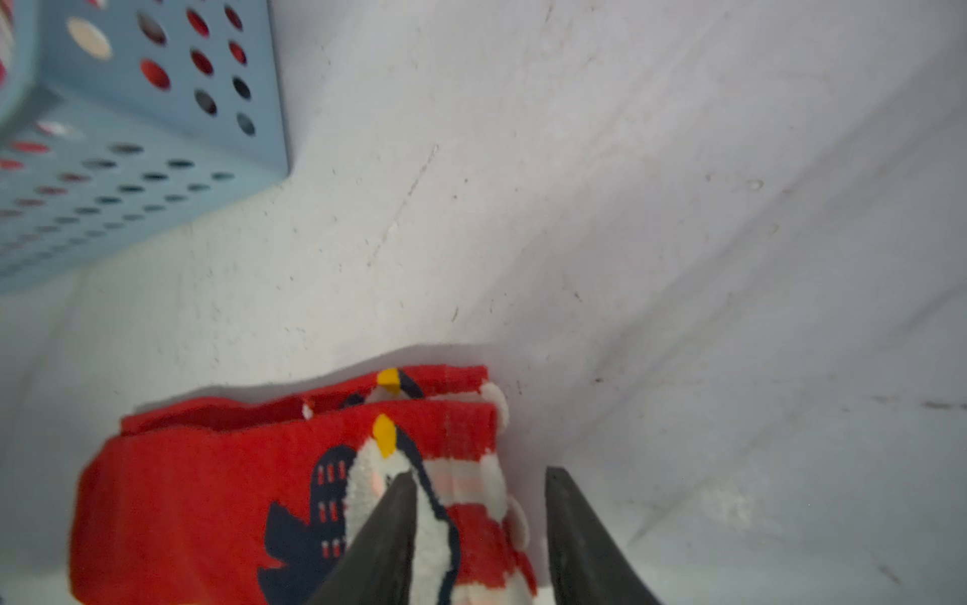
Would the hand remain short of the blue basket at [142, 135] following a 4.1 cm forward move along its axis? Yes.
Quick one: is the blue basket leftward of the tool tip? Yes.
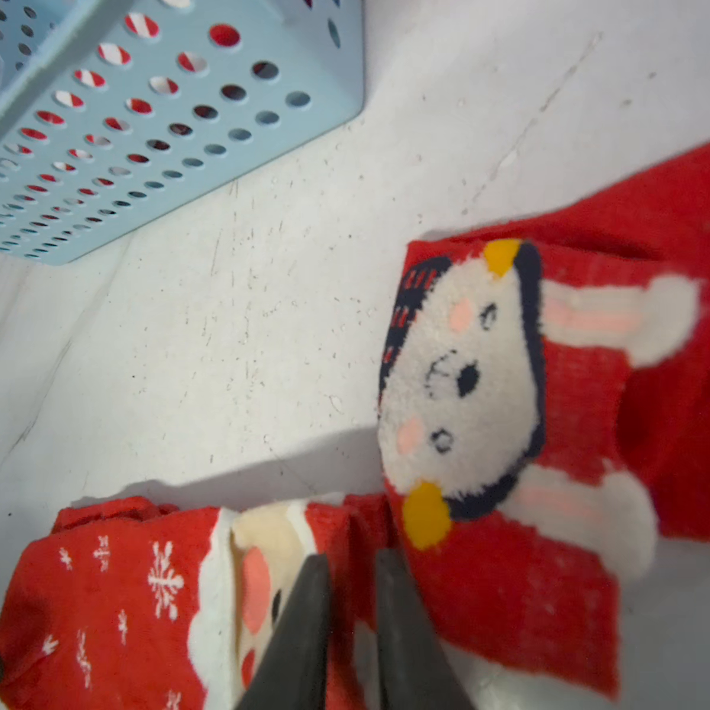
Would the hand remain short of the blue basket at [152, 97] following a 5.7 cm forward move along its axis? Yes.
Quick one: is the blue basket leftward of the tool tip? Yes.
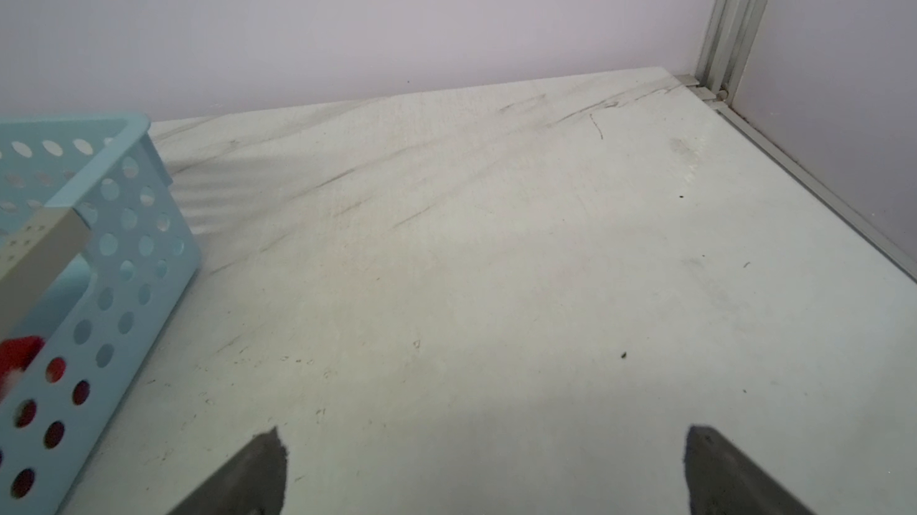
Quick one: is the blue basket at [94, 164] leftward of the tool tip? Yes.
